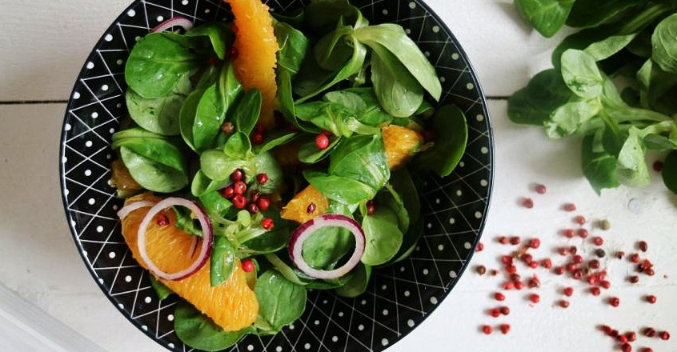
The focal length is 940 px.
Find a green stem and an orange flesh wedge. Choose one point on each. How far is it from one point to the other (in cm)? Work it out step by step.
Green stem: pixel (638, 115), depth ≈ 45.4 cm
Orange flesh wedge: pixel (395, 160), depth ≈ 41.6 cm
Offset across the image ≈ 12.1 cm
Depth offset = 45.4 - 41.6 = 3.8 cm
Distance = sqrt(offset across the image^2 + depth offset^2) = sqrt(12.1^2 + 3.8^2) = 12.7 cm
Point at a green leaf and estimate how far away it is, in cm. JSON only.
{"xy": [610, 30], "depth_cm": 45.5}
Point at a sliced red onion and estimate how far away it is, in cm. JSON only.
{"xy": [202, 249], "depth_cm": 40.3}
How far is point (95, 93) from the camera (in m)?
0.39
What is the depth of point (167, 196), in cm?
41.7
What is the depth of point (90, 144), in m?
0.40
